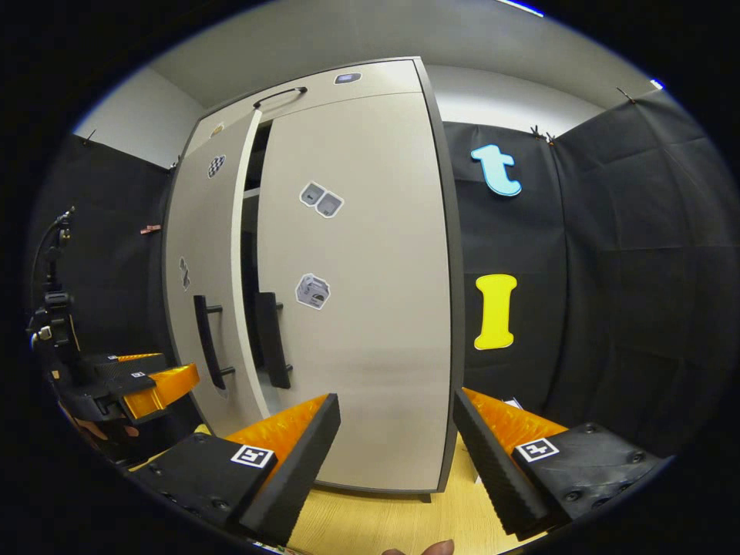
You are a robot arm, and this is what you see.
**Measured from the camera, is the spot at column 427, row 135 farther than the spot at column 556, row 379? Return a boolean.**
false

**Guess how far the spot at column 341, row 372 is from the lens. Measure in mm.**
I'd estimate 283 mm.

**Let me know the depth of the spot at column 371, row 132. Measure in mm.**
It's roughly 273 mm from the lens.

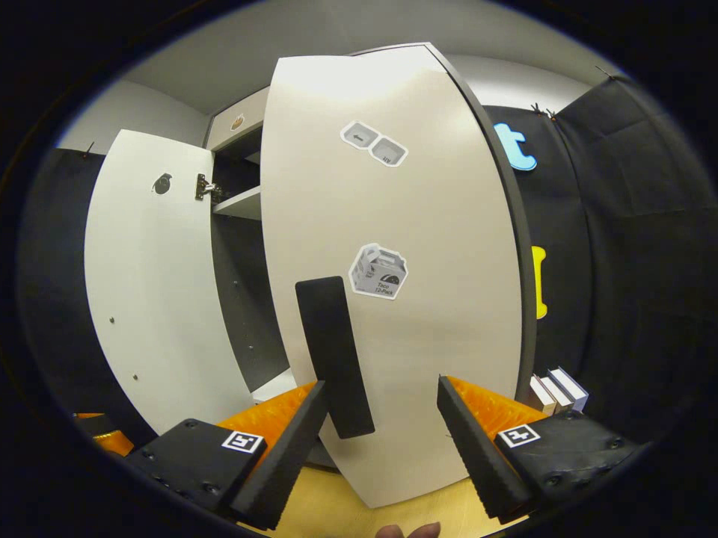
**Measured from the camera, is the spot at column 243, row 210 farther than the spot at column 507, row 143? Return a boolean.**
false

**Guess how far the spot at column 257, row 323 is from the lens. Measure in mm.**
I'd estimate 499 mm.

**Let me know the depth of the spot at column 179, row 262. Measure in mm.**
It's roughly 324 mm from the lens.

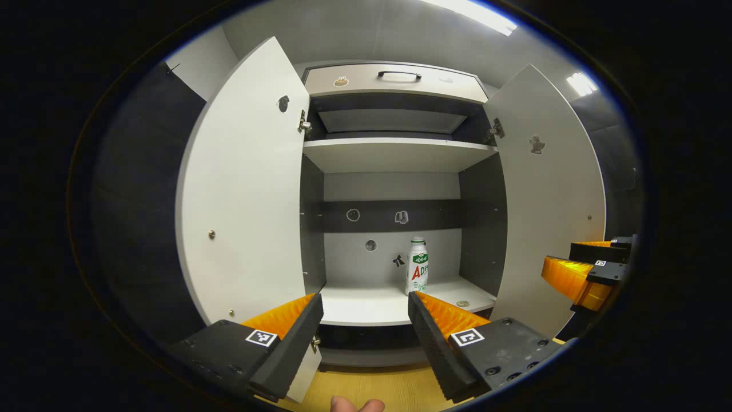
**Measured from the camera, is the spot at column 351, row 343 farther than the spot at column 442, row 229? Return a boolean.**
false

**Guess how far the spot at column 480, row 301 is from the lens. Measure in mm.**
I'd estimate 354 mm.

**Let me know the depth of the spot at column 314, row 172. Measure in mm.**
It's roughly 506 mm from the lens.

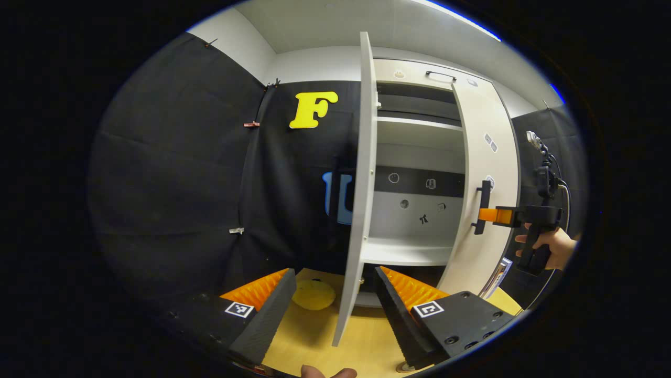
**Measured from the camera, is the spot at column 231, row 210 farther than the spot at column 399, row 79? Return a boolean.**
true

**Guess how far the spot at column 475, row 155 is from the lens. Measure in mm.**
I'd estimate 320 mm.

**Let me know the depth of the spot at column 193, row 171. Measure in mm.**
It's roughly 513 mm from the lens.

